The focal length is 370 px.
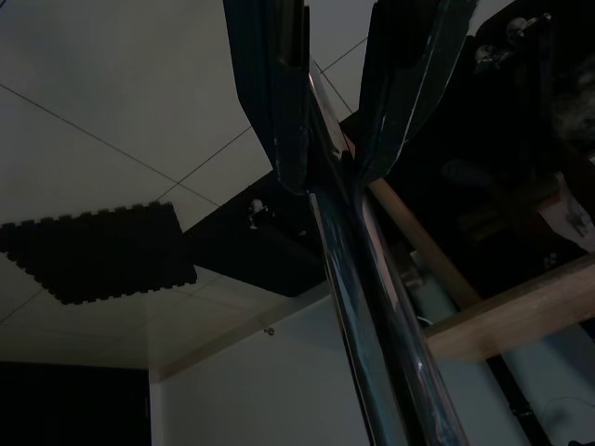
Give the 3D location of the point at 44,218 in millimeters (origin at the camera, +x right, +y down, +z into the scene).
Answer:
(-685, -28, 1007)

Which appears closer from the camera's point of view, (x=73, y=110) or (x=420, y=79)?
(x=420, y=79)

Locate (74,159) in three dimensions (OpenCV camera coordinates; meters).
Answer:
(-0.529, -0.168, 0.886)

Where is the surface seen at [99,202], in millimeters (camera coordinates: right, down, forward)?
(-536, -74, 1010)

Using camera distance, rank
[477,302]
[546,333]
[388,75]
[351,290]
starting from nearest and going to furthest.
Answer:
[388,75] → [351,290] → [477,302] → [546,333]

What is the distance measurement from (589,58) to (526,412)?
103.3 cm

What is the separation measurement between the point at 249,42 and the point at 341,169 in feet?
0.14

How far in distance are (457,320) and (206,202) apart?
2.529 ft

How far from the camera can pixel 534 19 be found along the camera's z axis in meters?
0.84

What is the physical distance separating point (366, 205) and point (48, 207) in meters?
1.11

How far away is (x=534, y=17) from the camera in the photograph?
0.89 m

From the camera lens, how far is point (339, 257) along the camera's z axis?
0.09 metres

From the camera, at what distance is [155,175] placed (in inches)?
38.80

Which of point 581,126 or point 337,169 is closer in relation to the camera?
point 337,169

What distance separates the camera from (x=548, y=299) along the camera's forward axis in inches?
25.83

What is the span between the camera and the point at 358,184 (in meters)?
0.10

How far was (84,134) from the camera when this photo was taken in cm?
84.4

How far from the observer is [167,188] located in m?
1.03

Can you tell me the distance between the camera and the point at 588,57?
103.1cm

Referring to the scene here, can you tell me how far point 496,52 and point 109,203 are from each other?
3.549ft

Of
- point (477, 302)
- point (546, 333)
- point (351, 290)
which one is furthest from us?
point (546, 333)

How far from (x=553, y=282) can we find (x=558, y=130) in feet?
2.59

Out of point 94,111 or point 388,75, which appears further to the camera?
point 94,111
